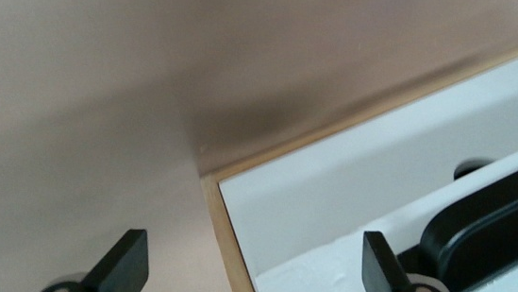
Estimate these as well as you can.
distance camera the handle @ (503, 211)
Give it in centimeters. Reply in plain English.
Answer:
19.6 centimetres, roughly.
The handle @ (503, 211) left of the gripper? Write 1 for yes and 0 for no.
Answer:
0
